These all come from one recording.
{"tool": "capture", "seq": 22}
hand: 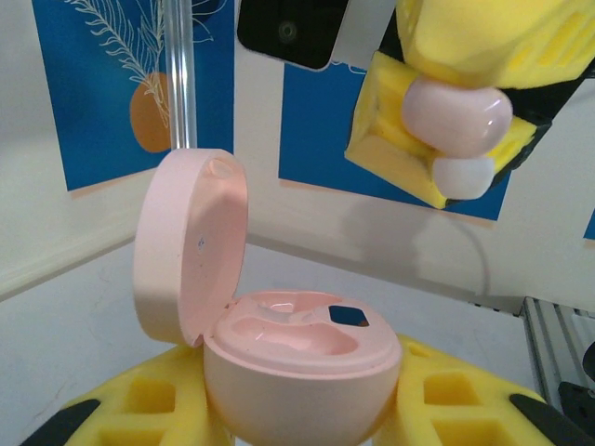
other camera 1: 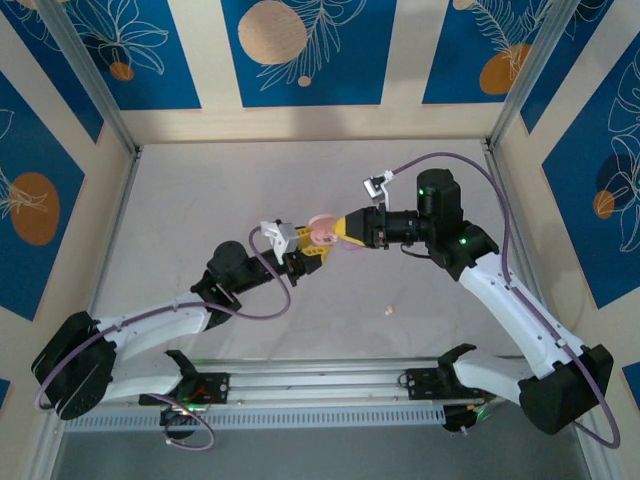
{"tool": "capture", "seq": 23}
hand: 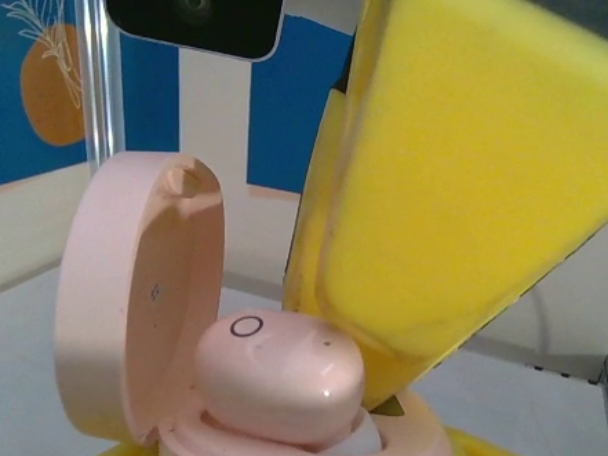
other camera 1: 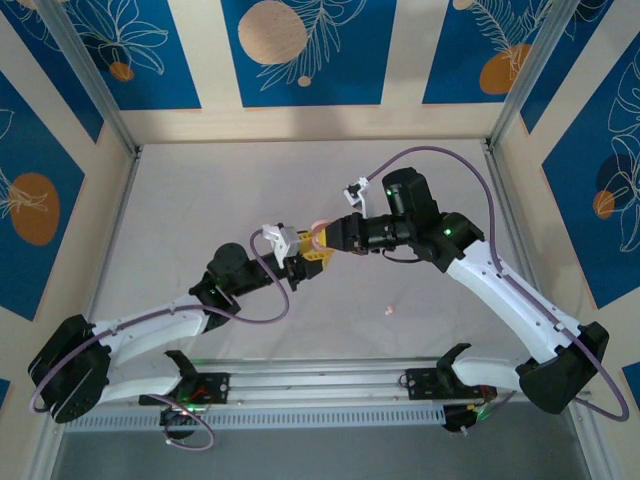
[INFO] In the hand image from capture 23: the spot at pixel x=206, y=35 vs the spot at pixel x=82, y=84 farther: spot at pixel x=82, y=84
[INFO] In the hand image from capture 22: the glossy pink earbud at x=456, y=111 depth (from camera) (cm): 7
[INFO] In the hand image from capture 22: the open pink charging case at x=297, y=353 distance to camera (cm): 6
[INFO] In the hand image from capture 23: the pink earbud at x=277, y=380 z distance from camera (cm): 6
